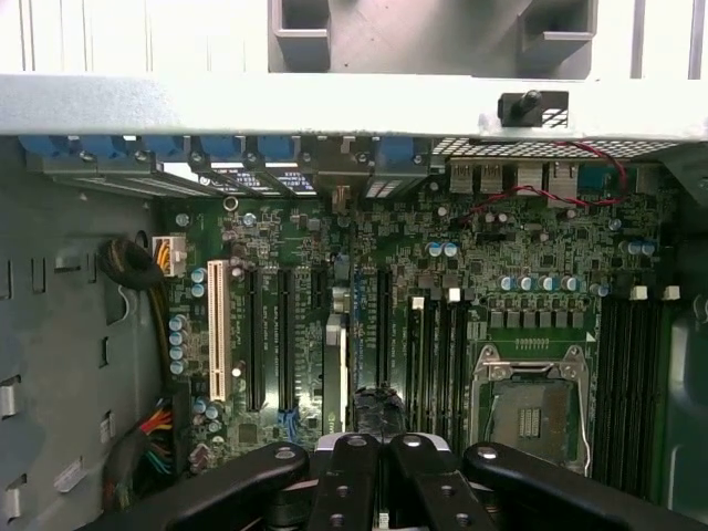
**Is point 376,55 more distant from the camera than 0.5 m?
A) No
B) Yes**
A)

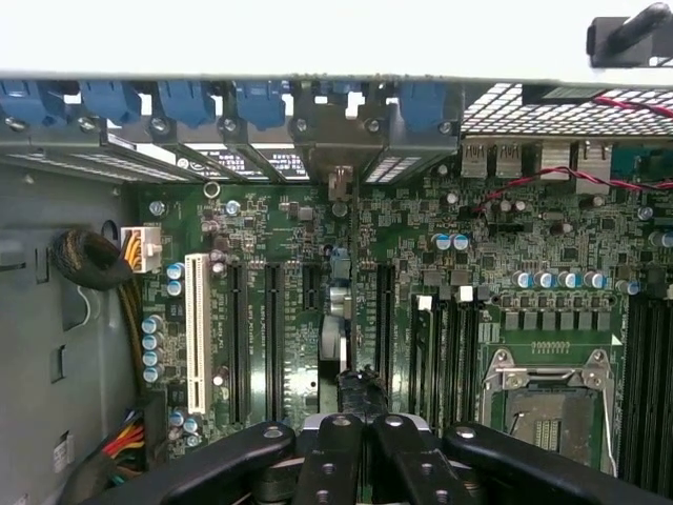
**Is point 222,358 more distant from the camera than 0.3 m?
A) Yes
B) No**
B)

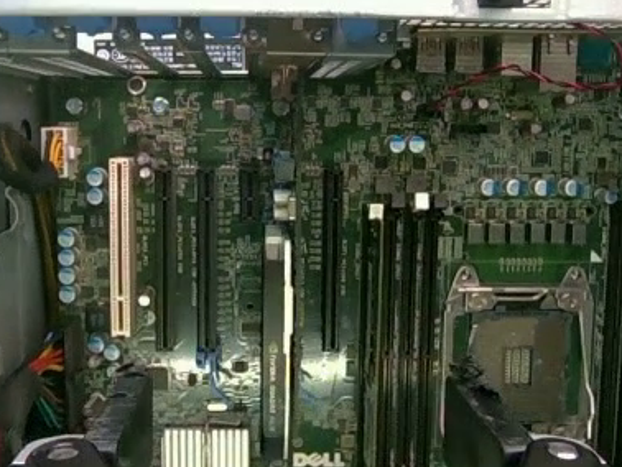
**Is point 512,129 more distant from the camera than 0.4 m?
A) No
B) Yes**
A)

